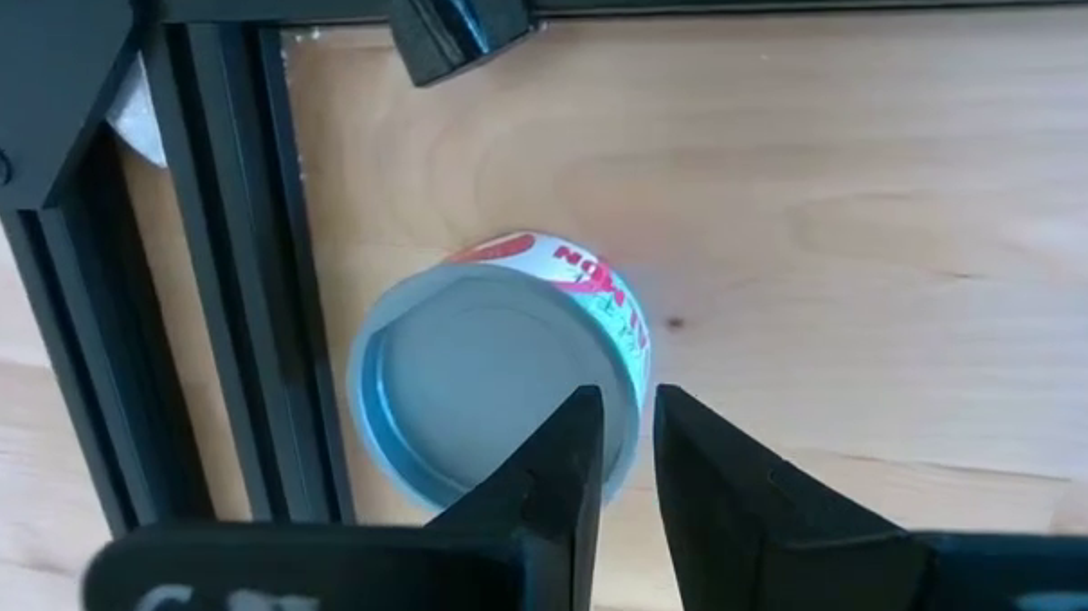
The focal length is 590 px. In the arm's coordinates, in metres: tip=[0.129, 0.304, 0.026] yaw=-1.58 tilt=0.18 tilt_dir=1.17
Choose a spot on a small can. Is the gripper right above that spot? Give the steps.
Small can: pixel (512, 327)
Where the gripper would land: (627, 395)
Error right in the image ≈ -0.024 m
Error up in the image ≈ 0.013 m
Image right, in the arm's axes = (cos(yaw), sin(yaw)) = (cos(-1.58), sin(-1.58)) = (-0.009, -1.000)
Image up, in the arm's axes = (-sin(yaw), cos(yaw)) = (1.000, -0.009)
Move = error right × image right + error up × image up = -0.024 × (-0.009, -1.000) + 0.013 × (1.000, -0.009) = (0.013, 0.024) m
Goal = tip + move = (0.129, 0.304) + (0.013, 0.024) = (0.142, 0.328) m
Distance to move = √(0.013² + 0.024²) = 0.027 m
Lined up (within 0.02 m)? 0.027 ≥ 0.02, so no
